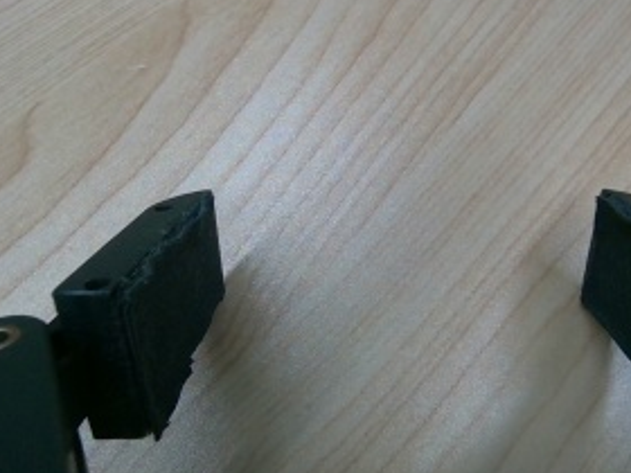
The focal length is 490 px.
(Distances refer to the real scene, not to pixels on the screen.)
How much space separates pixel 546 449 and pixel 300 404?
0.154ft

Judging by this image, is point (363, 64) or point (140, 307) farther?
point (363, 64)

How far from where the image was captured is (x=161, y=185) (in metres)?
0.118

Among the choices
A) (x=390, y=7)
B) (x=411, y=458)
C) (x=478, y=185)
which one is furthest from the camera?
(x=390, y=7)

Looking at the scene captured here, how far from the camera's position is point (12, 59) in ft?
0.455

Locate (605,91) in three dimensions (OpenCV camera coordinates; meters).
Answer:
(0.074, -0.037, 0.117)

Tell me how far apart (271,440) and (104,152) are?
0.078 m

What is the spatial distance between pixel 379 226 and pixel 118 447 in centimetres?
6.7

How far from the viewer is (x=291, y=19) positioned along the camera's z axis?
136mm

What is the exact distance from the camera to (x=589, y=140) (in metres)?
0.112

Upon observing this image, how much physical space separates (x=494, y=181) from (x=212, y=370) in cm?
7.4

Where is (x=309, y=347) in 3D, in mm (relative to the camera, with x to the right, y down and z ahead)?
(-1, 22, 99)

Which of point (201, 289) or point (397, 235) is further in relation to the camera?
point (397, 235)

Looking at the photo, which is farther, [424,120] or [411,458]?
[424,120]

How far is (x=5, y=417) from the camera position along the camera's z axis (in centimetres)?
5.3

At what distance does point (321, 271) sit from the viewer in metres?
0.105

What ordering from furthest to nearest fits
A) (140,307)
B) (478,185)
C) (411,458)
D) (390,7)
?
1. (390,7)
2. (478,185)
3. (411,458)
4. (140,307)

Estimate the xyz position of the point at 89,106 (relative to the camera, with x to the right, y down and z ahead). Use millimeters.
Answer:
(-57, -33, 130)

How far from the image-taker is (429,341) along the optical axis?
9.7 centimetres

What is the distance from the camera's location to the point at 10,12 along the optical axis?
5.75 inches

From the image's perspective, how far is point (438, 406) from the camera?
3.61 inches

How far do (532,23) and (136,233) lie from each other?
11.6cm

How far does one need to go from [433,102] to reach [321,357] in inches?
2.69
